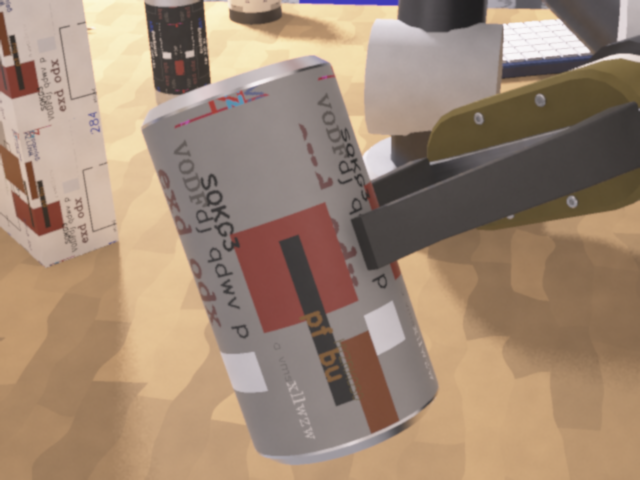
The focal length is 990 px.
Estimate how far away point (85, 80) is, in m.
0.66
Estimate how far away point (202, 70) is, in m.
0.94
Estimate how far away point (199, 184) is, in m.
0.30
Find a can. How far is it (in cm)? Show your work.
Position in the image: (290, 261)
Edge pixels: (229, 77), (355, 451)
Apparent size = √((355 − 229)² + (451 − 77)²) = 395 px
Physical size ≈ 12.1 cm
Distance from the camera = focal length × physical size ÷ apparent size = 990 × 12.1 ÷ 395 = 30.3 cm
